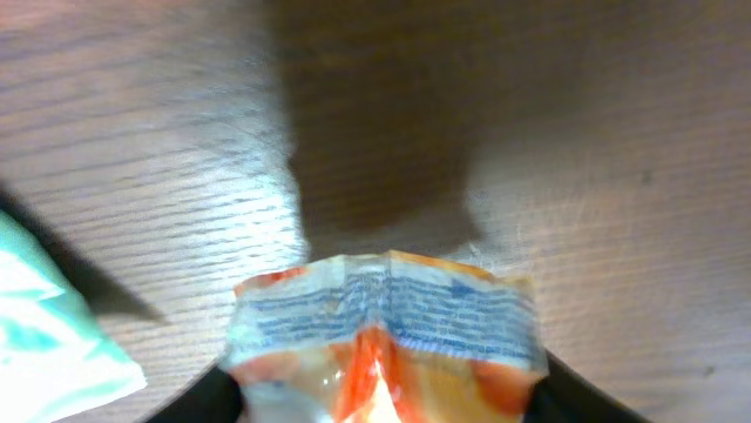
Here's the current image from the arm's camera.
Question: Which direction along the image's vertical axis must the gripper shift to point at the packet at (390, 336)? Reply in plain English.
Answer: Head up to aim at the packet at (390, 336).

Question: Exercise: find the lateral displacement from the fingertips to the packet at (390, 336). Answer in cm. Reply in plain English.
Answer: Roughly 0.3 centimetres to the right.

